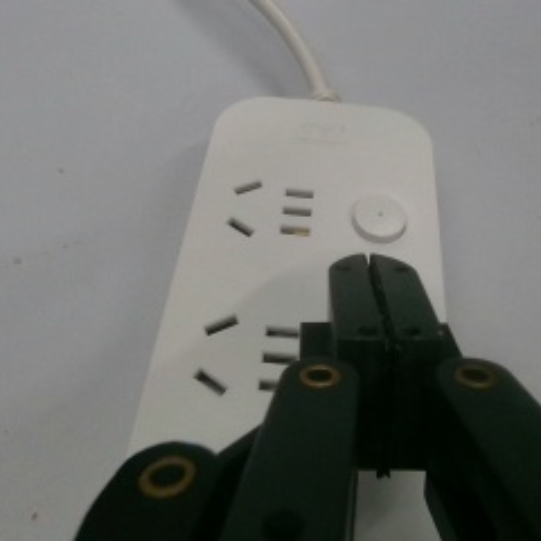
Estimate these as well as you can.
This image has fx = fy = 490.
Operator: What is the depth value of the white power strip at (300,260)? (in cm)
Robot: approx. 12.4 centimeters
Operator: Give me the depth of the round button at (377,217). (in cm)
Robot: approx. 13.1 centimeters
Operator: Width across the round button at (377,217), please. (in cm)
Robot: approx. 1.5 centimeters
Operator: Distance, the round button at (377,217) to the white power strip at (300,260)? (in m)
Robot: approx. 0.024 meters
